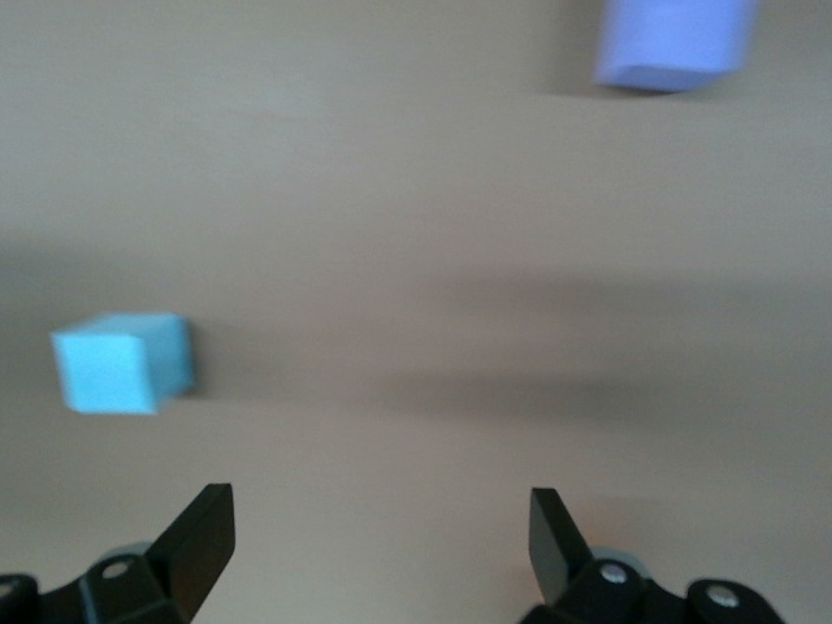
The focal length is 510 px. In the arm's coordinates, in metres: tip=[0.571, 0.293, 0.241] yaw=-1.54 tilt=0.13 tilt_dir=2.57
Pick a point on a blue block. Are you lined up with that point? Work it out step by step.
Blue block: pixel (659, 44)
Spot straight below the gripper: (424, 323)
Gap right in the image ~ 0.140 m
Gap up in the image ~ 0.182 m
Image right, in the arm's axes = (cos(yaw), sin(yaw)) = (cos(-1.54), sin(-1.54)) = (0.031, -1.000)
Image up, in the arm's axes = (-sin(yaw), cos(yaw)) = (1.000, 0.031)
Move = gap right * image right + gap up * image up = 0.140 * (0.031, -1.000) + 0.182 * (1.000, 0.031) = (0.186, -0.134) m
Goal = tip + move = (0.571, 0.293) + (0.186, -0.134) = (0.757, 0.159) m
Distance to move = sqrt(0.186**2 + (-0.134)**2) = 0.229 m
Lined up (within 0.02 m)? 0.229 >= 0.02, so no
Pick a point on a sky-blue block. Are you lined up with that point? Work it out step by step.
Sky-blue block: pixel (122, 363)
Spot straight below the gripper: (424, 323)
Gap right in the image ~ -0.208 m
Gap up in the image ~ -0.014 m
Image right, in the arm's axes = (cos(yaw), sin(yaw)) = (cos(-1.54), sin(-1.54)) = (0.031, -1.000)
Image up, in the arm's axes = (-sin(yaw), cos(yaw)) = (1.000, 0.031)
Move = gap right * image right + gap up * image up = -0.208 * (0.031, -1.000) + (-0.014) * (1.000, 0.031) = (-0.020, 0.208) m
Goal = tip + move = (0.571, 0.293) + (-0.020, 0.208) = (0.551, 0.501) m
Distance to move = sqrt((-0.020)**2 + 0.208**2) = 0.209 m
Lined up (within 0.02 m)? 0.209 >= 0.02, so no
